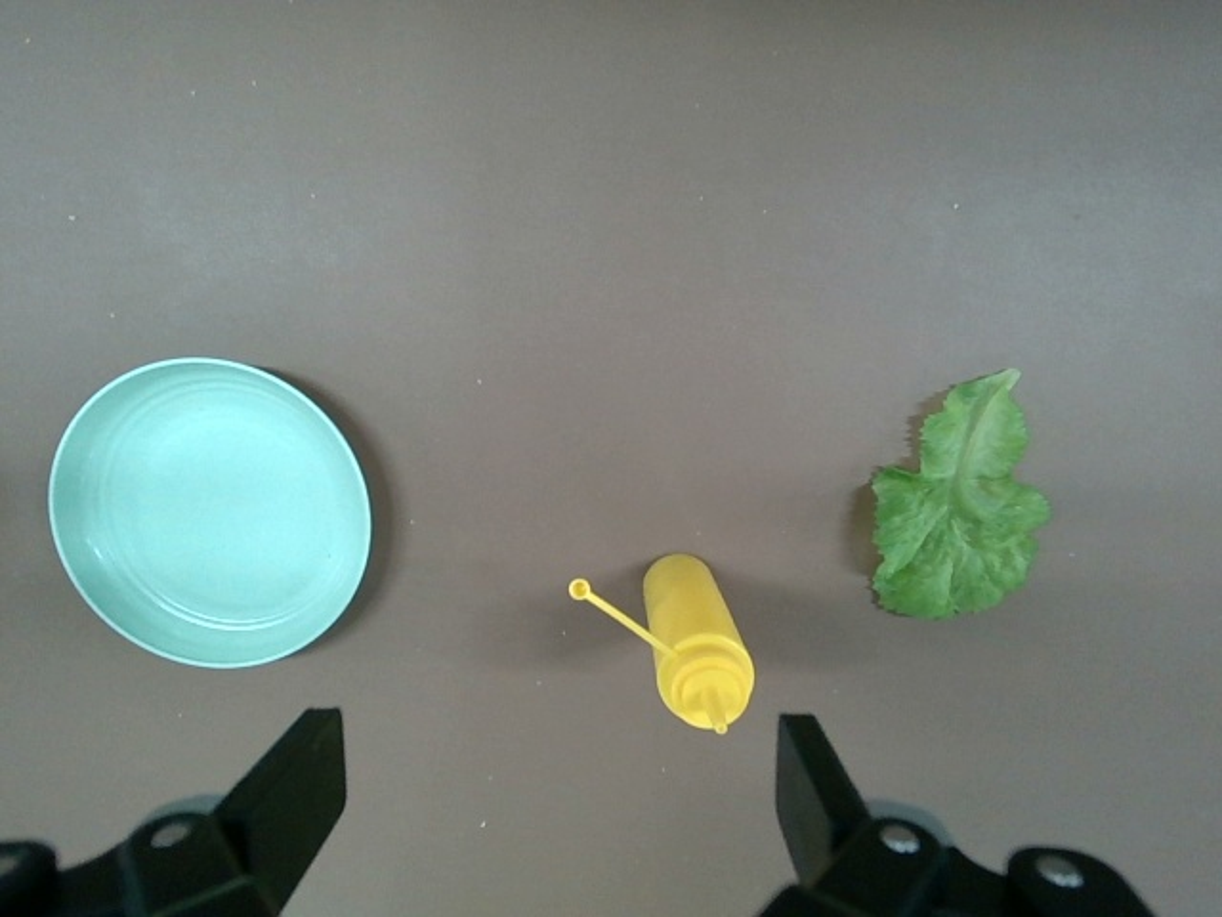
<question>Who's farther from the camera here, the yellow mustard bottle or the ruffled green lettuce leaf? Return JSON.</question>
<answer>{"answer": "ruffled green lettuce leaf"}</answer>
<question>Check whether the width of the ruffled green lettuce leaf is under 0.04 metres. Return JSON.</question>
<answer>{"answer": false}</answer>
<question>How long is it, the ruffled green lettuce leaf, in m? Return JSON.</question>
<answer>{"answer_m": 0.137}</answer>
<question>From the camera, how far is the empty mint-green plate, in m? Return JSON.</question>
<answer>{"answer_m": 0.475}</answer>
